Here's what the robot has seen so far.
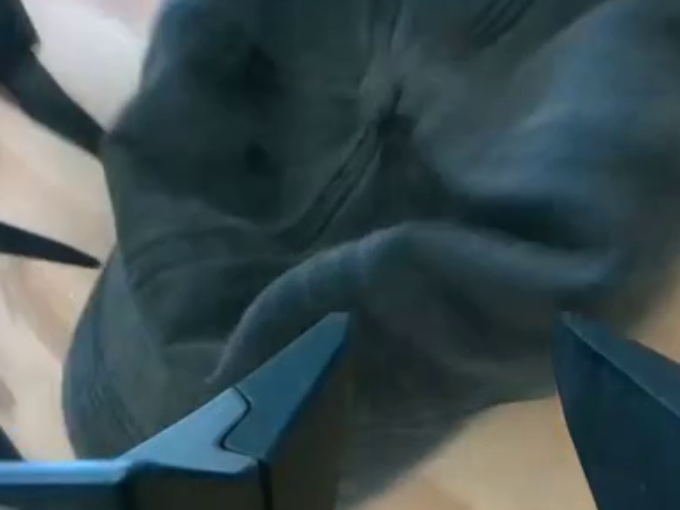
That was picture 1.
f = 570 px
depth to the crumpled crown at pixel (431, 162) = 165mm
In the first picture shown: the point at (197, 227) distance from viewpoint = 194mm
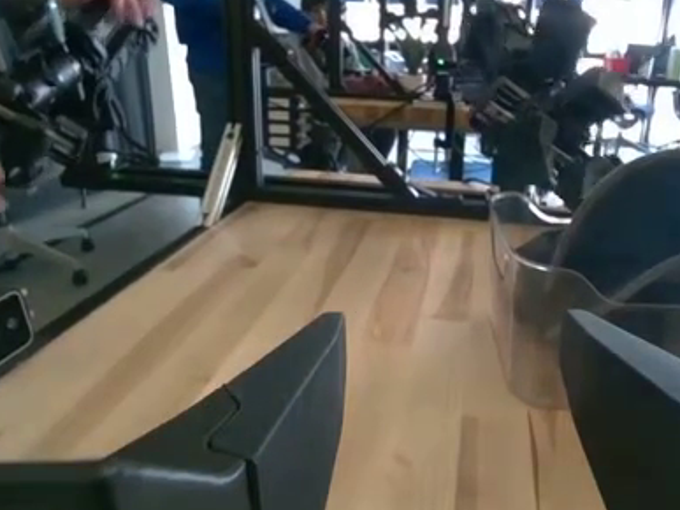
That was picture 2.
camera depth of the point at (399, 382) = 411mm
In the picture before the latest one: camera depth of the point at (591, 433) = 89mm
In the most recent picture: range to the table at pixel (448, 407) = 384mm
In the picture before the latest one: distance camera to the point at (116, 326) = 202mm
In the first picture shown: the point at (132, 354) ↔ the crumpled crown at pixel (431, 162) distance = 115mm
